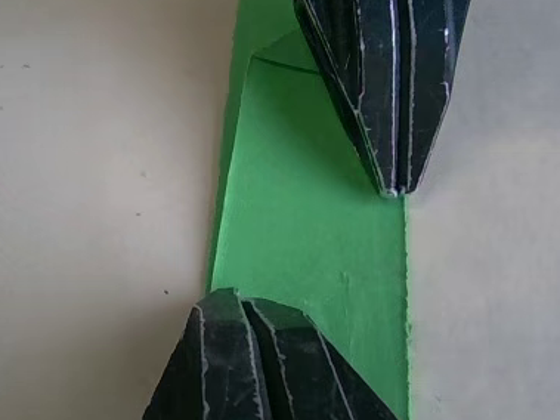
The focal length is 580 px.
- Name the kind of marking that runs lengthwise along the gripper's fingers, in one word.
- Lines
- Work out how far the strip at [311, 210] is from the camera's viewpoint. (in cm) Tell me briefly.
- Close to 11.2 centimeters.
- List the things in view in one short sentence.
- Two dark gripper fingers and a flat green strip on a pale surface are in view.
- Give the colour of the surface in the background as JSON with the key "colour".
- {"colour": "off-white"}
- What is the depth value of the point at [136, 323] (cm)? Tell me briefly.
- The depth is 10.2 centimeters.
